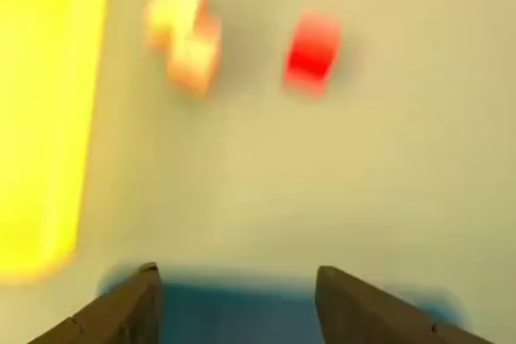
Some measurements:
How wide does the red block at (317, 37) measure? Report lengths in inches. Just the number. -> 1.2
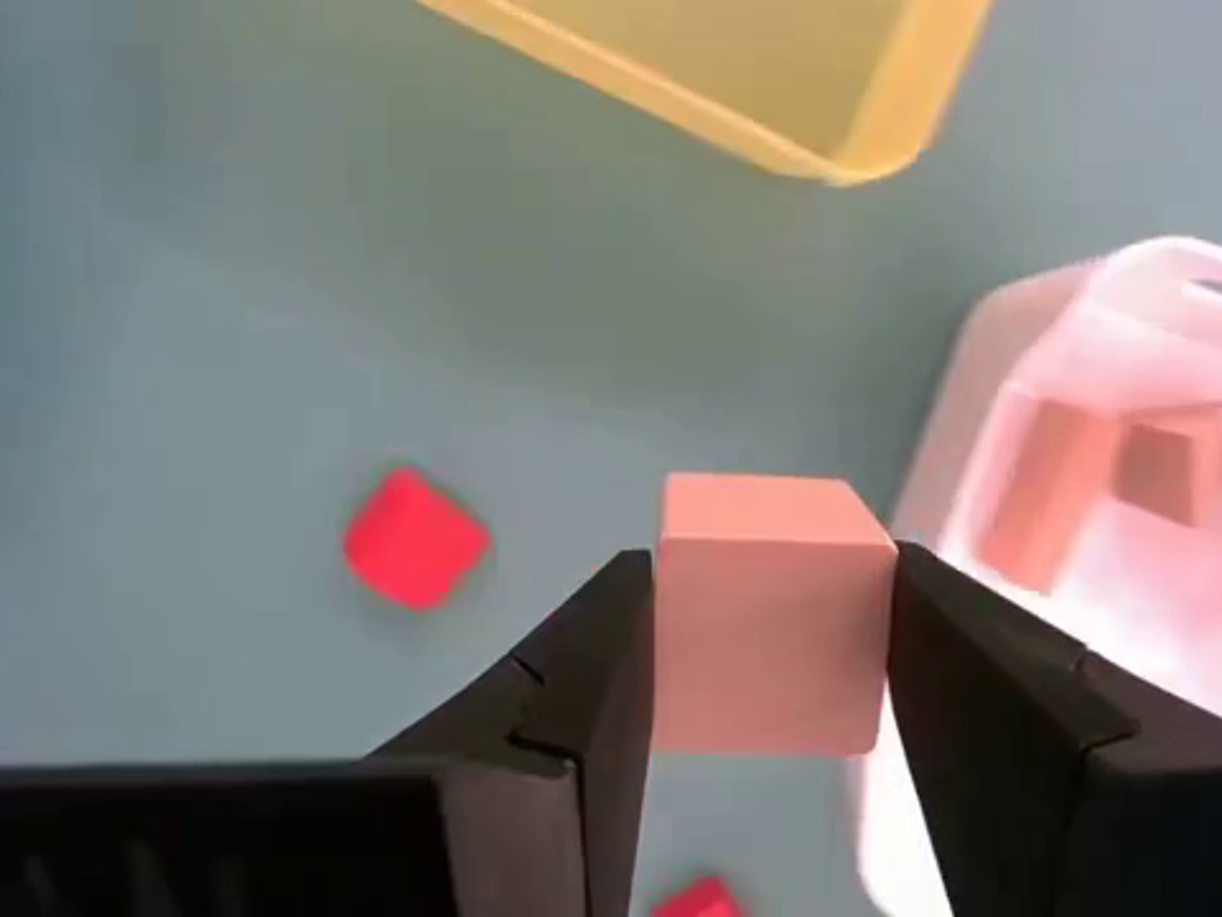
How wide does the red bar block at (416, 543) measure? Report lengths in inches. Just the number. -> 1.5
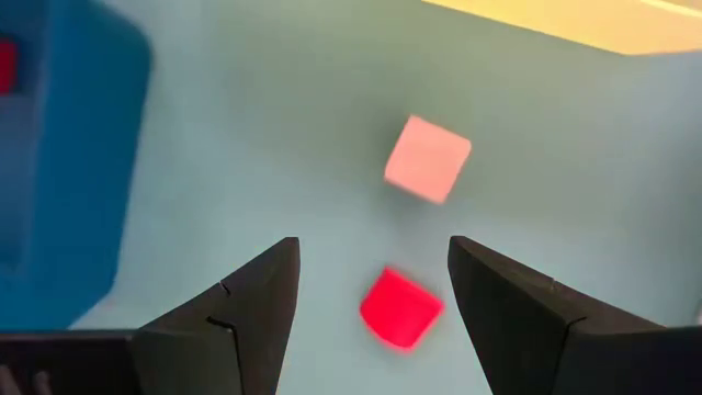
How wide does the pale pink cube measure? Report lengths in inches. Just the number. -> 1.2
